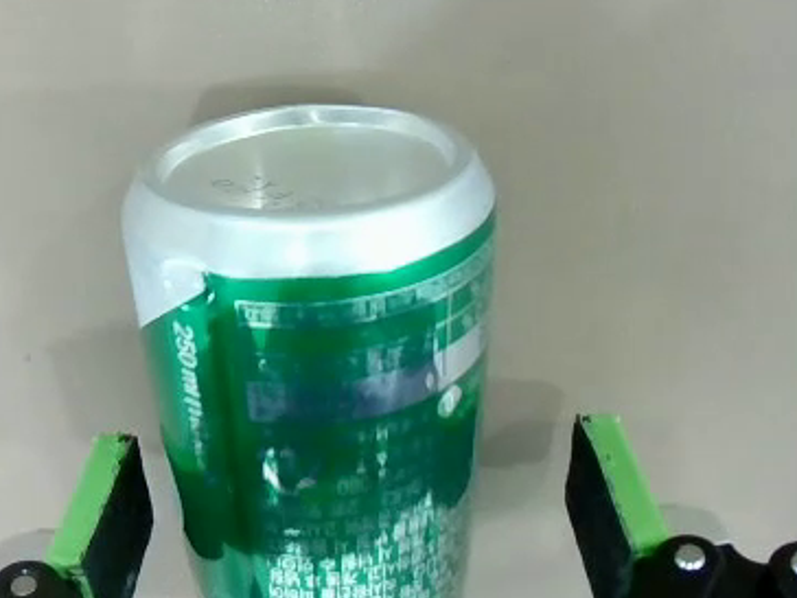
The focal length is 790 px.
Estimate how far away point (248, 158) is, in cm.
11.2
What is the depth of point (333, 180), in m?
0.11
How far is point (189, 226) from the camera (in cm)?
10.1
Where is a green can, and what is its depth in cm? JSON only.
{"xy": [312, 312], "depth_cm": 9.9}
